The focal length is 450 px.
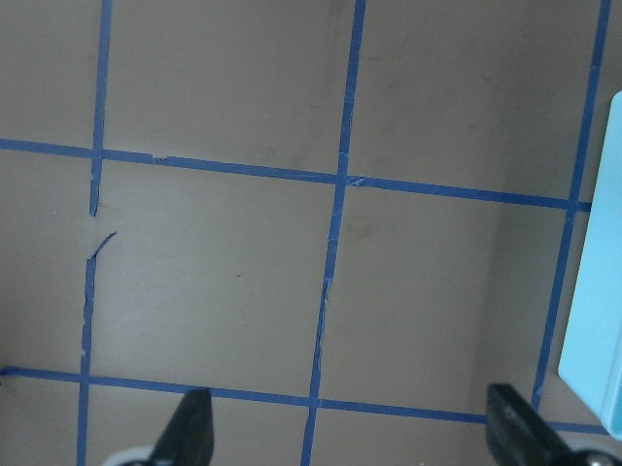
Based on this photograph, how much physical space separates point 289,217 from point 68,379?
0.972 feet

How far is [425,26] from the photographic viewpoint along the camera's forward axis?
0.435 meters

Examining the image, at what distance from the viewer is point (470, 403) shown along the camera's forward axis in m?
0.486

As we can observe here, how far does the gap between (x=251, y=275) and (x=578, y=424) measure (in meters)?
0.393

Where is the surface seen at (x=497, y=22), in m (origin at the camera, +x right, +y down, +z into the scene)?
(0.175, -0.201, 0.435)

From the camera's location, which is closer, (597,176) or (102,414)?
(597,176)

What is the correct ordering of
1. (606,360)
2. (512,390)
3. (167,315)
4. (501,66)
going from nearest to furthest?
(512,390) → (606,360) → (501,66) → (167,315)

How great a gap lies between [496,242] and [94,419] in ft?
1.544

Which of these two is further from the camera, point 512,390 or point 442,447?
point 442,447

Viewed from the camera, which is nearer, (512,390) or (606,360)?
(512,390)

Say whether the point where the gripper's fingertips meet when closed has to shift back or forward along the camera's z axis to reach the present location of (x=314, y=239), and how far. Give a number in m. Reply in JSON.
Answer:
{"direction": "forward", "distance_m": 0.303}

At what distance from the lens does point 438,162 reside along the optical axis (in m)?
0.452

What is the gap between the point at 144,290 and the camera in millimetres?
469

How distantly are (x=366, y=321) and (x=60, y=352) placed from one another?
32.8cm

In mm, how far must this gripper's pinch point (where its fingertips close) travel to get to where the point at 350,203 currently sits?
311

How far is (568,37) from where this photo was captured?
1.433 feet

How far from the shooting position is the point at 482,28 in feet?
1.429

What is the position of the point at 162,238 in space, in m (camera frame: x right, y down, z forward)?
(-0.159, 0.009, 0.462)

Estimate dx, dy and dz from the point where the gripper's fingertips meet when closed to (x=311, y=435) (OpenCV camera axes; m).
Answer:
(-0.017, 0.165, 0.331)

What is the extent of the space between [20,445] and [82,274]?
21.1 centimetres

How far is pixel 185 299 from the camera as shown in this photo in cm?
47.1

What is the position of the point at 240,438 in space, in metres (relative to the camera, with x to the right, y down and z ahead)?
(-0.083, 0.228, 0.491)

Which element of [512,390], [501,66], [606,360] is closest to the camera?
[512,390]

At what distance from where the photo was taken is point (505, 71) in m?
0.441

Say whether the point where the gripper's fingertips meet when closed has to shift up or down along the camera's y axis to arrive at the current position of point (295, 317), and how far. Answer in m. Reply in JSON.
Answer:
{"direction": "down", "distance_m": 0.033}

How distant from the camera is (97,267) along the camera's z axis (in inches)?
18.35

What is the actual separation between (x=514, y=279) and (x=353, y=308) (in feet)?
0.560
